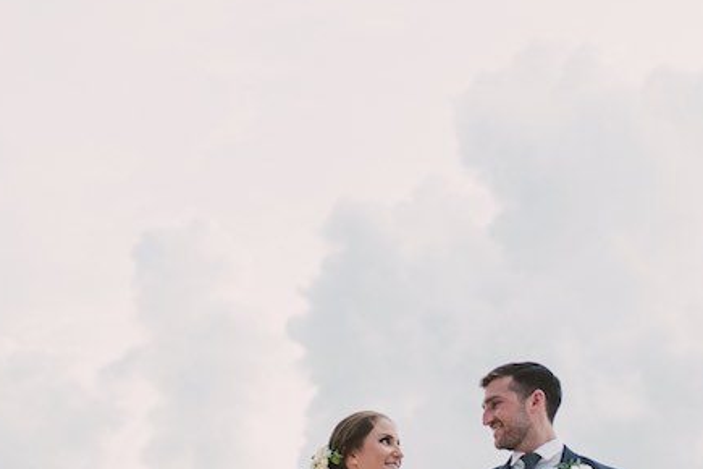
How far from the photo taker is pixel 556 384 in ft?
21.2

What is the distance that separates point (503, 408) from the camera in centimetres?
630

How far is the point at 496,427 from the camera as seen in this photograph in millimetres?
6336

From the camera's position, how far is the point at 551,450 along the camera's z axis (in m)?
6.37

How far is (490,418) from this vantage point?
250 inches

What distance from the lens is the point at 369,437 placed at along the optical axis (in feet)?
22.9

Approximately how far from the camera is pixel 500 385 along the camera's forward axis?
20.9ft
